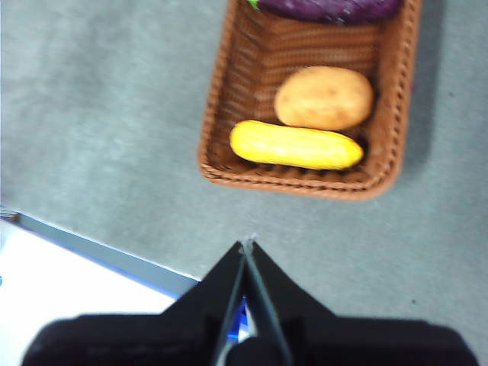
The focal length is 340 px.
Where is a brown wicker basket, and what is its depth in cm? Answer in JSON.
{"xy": [264, 46], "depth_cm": 39.7}
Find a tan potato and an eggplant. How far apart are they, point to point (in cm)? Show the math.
Tan potato: pixel (321, 97), depth: about 30.6 cm
Eggplant: pixel (339, 11), depth: about 32.0 cm
Offset across the image: about 8.5 cm
Depth offset = 32.0 - 30.6 = 1.4 cm
Straight-line distance = sqrt(offset across the image^2 + depth offset^2) = sqrt(8.5^2 + 1.4^2) = 8.6 cm
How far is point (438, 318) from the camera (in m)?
0.302
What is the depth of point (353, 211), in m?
0.344
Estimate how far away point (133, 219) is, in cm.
44.1
